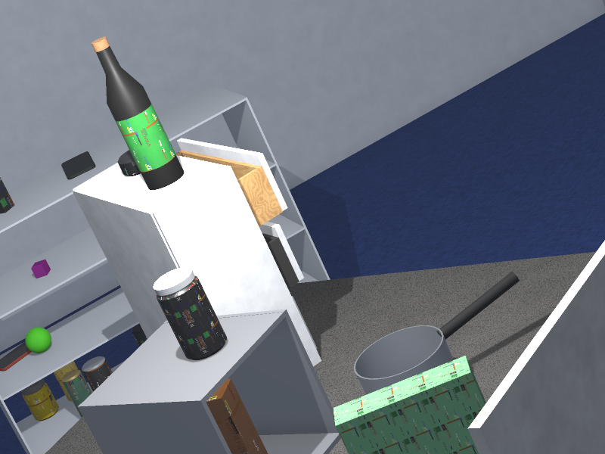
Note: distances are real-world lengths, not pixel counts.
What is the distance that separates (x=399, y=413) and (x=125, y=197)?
0.831m

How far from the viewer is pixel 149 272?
317.2cm

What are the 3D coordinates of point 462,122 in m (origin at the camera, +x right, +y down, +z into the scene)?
(0.612, -0.398, 6.192)

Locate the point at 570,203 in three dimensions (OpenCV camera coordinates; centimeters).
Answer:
(84.5, -7.3, 510.2)

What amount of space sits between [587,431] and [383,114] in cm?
401.3

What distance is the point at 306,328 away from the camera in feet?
10.343

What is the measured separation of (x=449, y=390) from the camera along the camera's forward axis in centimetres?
254.2

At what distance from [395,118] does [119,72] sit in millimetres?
3475

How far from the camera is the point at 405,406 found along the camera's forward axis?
2.550m

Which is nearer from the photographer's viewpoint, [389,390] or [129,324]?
[389,390]

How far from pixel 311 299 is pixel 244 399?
0.559 meters

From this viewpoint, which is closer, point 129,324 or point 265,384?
point 265,384

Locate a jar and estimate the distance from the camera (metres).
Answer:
(190, 313), 2.701 metres

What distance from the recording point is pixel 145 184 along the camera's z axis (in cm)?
315.1

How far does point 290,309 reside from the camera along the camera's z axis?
3.129 m

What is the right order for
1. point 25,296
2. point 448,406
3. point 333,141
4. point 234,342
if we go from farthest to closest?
point 333,141
point 25,296
point 234,342
point 448,406

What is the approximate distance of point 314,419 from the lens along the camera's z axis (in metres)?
2.879

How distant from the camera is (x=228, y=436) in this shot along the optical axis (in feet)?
9.214
